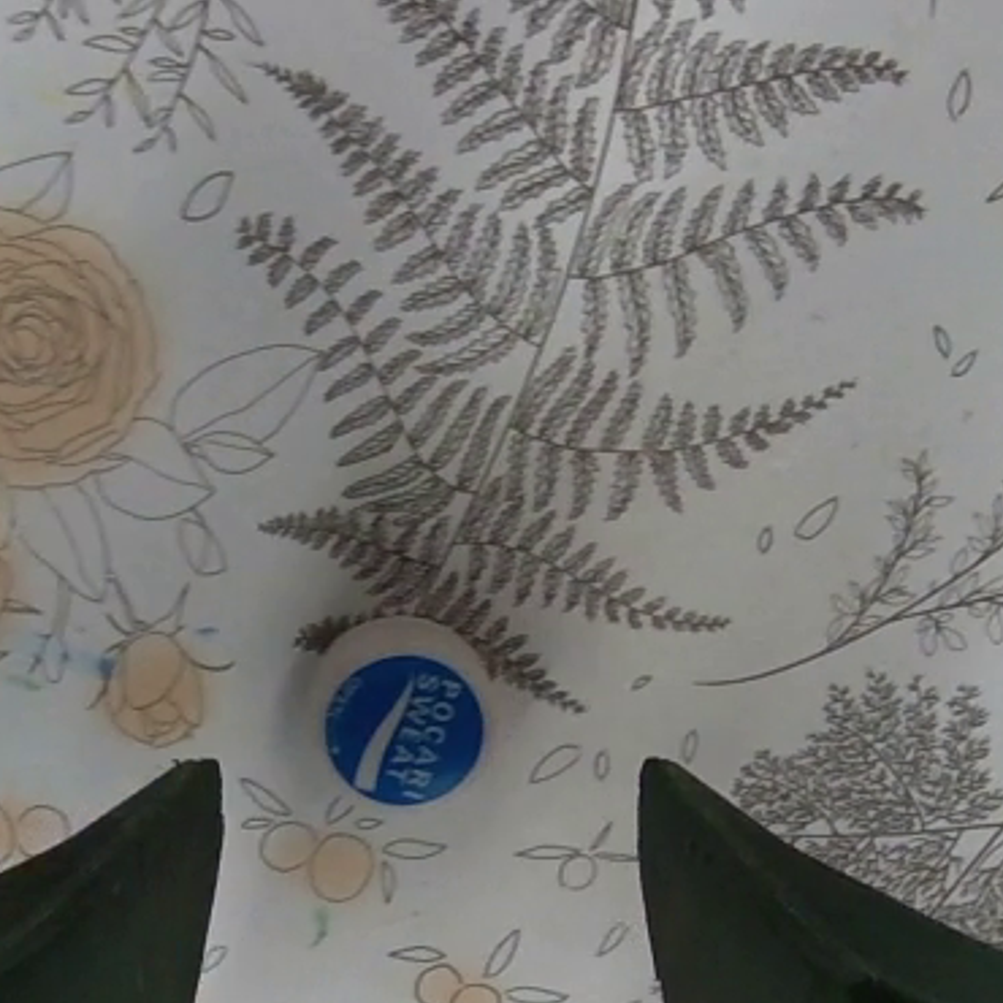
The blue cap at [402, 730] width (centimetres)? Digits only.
2.5
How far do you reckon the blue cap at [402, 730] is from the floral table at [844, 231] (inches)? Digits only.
4.1
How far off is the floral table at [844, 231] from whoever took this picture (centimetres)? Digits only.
16.5
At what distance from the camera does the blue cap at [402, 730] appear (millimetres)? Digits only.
163
